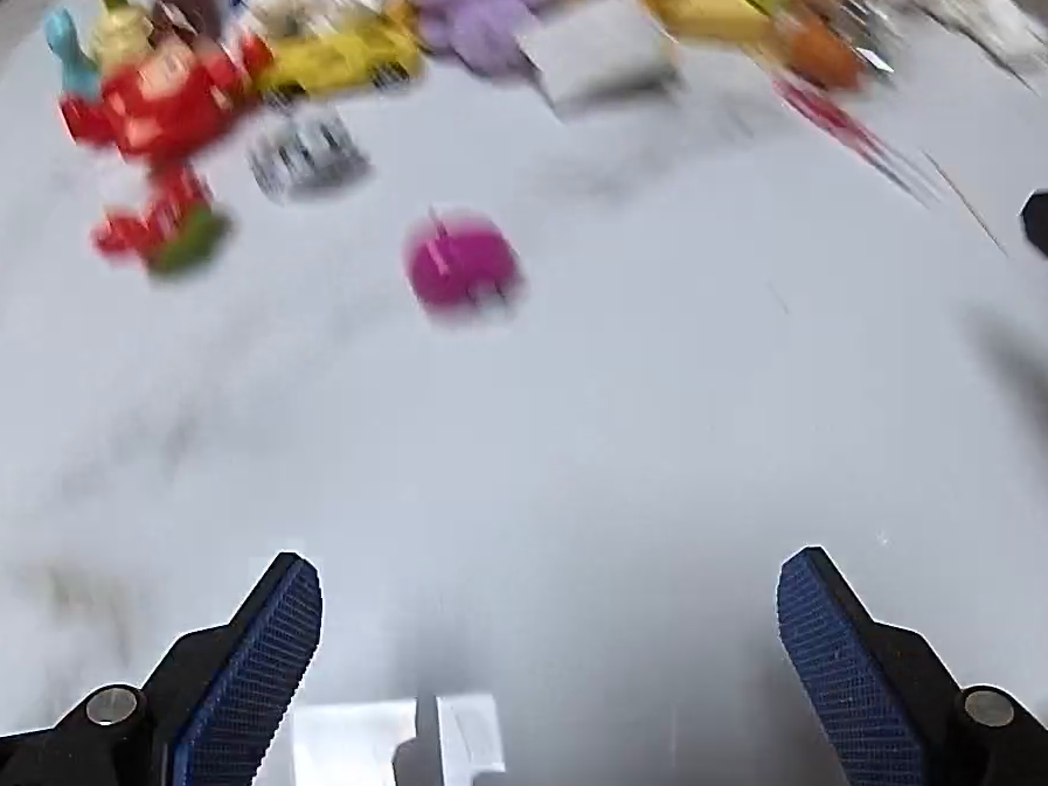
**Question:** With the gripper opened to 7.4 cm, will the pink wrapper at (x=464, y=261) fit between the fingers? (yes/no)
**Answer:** Yes.

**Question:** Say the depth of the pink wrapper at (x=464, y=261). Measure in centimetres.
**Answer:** Looking through the camera, the pink wrapper at (x=464, y=261) is about 21.6 cm away.

